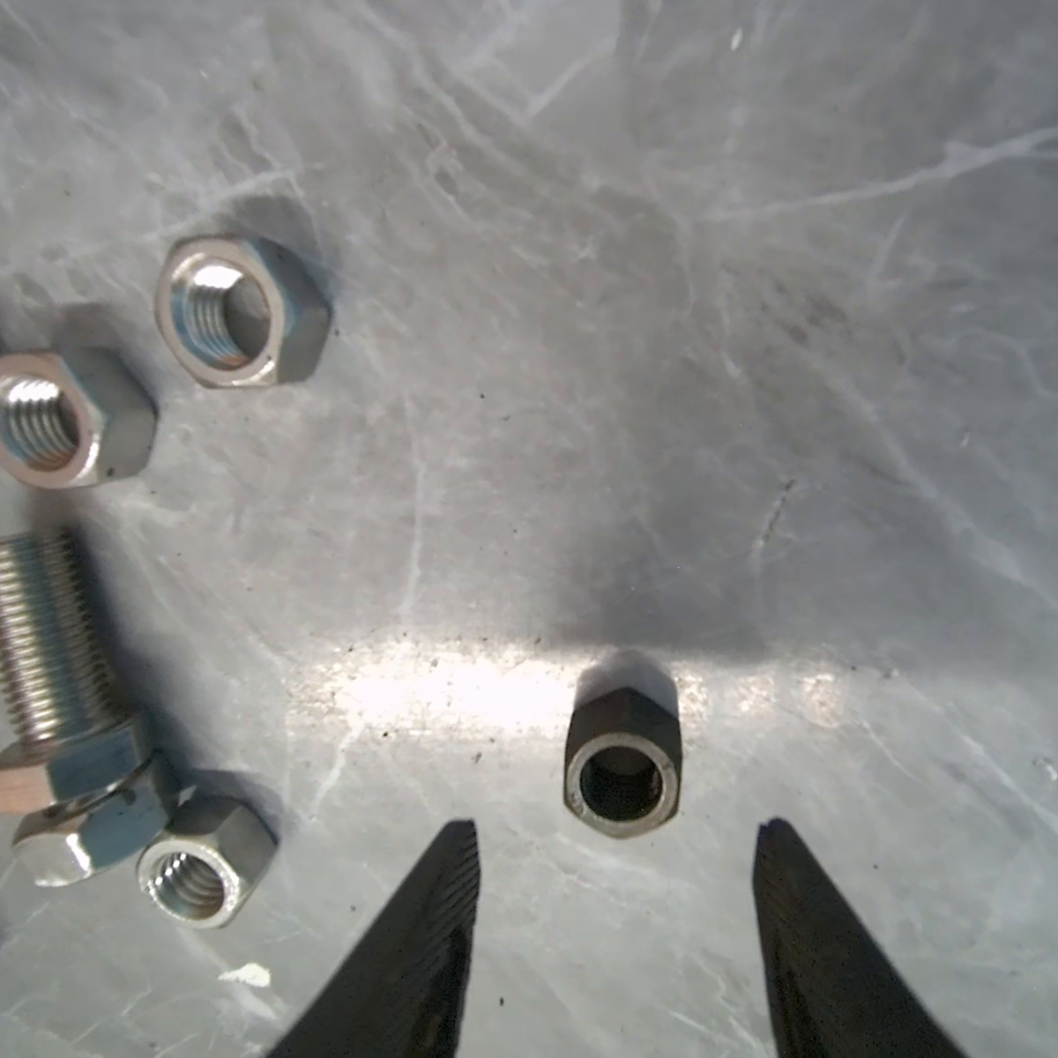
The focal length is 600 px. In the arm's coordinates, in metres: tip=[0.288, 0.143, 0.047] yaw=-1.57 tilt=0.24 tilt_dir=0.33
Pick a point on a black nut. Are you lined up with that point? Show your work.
Black nut: pixel (620, 774)
Where the gripper would land: (619, 762)
Gap right in the picture: about 0.000 m
Gap up in the picture: about -0.008 m
Picture right, in the arm's axes = (cos(yaw), sin(yaw)) = (cos(-1.57), sin(-1.57)) = (0.001, -1.000)
Picture up, in the arm's axes = (-sin(yaw), cos(yaw)) = (1.000, 0.001)
Move = gap right * picture right + gap up * picture up = 0.000 * (0.001, -1.000) + (-0.008) * (1.000, 0.001) = (-0.008, 0.000) m
Goal = tip + move = (0.288, 0.143) + (-0.008, 0.000) = (0.280, 0.143) m
Length of the move = sqrt((-0.008)^2 + 0.000^2) = 0.008 m
Lined up (within 0.02 m)? 0.008 < 0.02, so yes
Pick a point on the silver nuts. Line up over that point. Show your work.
Silver nuts: pixel (241, 309)
Where the gripper would land: (619, 762)
Gap right in the picture: about -0.073 m
Gap up in the picture: about 0.080 m
Picture right, in the arm's axes = (cos(yaw), sin(yaw)) = (cos(-1.57), sin(-1.57)) = (0.001, -1.000)
Picture up, in the arm's axes = (-sin(yaw), cos(yaw)) = (1.000, 0.001)
Move = gap right * picture right + gap up * picture up = -0.073 * (0.001, -1.000) + 0.080 * (1.000, 0.001) = (0.080, 0.073) m
Goal = tip + move = (0.288, 0.143) + (0.080, 0.073) = (0.368, 0.216) m
Length of the move = sqrt(0.080^2 + 0.073^2) = 0.108 m
Lined up before moving (within 0.02 m)? 0.108 >= 0.02, so no
